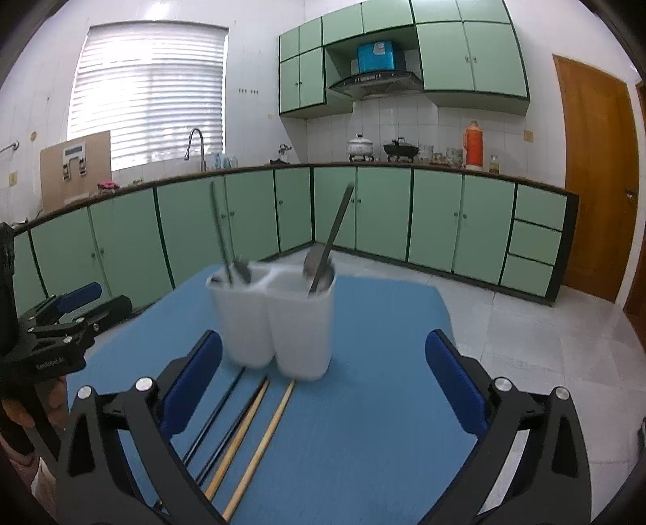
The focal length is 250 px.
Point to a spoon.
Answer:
(324, 262)

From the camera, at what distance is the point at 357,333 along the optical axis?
373 mm

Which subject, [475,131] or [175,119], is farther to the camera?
[175,119]

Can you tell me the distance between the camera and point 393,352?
32.8cm

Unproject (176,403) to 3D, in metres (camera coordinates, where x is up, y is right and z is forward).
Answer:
(-0.047, -0.050, 0.063)

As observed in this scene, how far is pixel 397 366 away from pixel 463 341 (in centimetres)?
96.2

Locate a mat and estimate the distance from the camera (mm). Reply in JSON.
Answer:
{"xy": [384, 322], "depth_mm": 396}

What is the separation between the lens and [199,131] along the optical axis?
155.8 centimetres

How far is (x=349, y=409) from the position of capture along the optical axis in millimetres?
242

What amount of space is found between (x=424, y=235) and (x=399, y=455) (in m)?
1.651

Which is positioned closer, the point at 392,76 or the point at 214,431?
the point at 214,431

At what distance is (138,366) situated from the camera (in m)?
0.276

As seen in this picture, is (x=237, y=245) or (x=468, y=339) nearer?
(x=468, y=339)

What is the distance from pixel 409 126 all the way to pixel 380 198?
0.834m

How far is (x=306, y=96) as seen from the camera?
1.971 m

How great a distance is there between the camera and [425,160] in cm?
156.1

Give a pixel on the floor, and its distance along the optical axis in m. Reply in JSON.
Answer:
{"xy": [525, 322], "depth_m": 1.067}

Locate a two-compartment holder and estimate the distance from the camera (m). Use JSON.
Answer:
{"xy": [279, 319], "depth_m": 0.259}

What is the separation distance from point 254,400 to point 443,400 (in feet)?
0.733

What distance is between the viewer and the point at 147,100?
1.240 metres

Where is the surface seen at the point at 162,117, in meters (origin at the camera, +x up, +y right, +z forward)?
(1.177, -1.294, 1.399)
